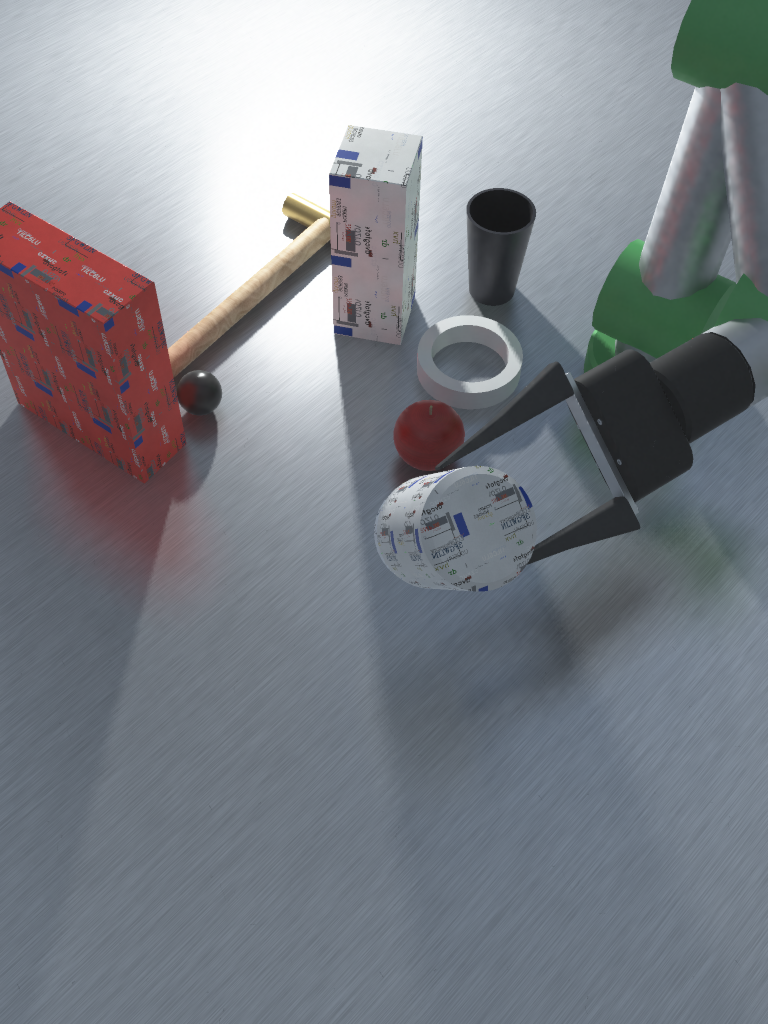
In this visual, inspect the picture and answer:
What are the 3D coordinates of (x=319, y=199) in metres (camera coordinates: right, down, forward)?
(-0.072, -0.349, 1.300)

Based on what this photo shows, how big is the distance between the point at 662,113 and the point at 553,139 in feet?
0.476

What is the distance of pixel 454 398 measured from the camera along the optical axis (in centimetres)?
111.7

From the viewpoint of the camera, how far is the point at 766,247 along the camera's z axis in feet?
2.977

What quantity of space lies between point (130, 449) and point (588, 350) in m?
0.445

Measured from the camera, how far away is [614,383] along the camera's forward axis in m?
0.878

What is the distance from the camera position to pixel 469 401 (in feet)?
3.662

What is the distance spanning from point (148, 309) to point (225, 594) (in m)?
0.248

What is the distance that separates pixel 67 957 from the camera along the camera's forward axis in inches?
32.51

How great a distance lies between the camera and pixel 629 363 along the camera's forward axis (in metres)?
0.886

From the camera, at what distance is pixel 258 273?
119.5 centimetres

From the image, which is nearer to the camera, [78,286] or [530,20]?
[78,286]

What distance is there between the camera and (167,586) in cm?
100.5

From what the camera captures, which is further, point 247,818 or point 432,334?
point 432,334

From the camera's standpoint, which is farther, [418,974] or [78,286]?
[78,286]

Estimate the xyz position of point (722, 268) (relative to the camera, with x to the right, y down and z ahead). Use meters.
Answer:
(0.361, -0.260, 1.245)

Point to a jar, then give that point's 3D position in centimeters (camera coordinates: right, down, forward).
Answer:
[457, 530], at (5.0, 1.3, 79.0)

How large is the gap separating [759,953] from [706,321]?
0.516 m
